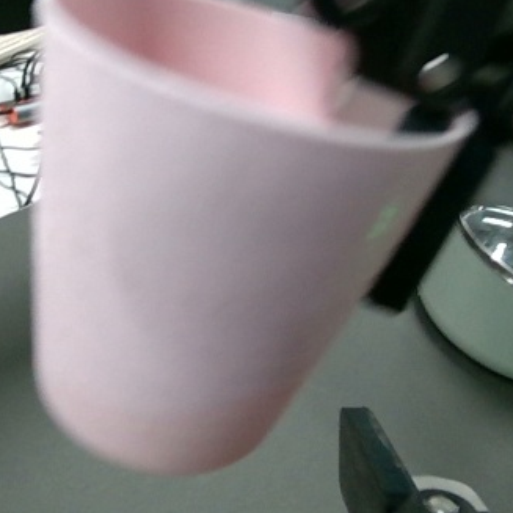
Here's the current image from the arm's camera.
Check: the pink cup lies to the left of the end effector? Write 1 for yes and 0 for no.
=> 0
From the gripper's perspective, how far above or below its aim is the pink cup?
=> Up 72 mm.
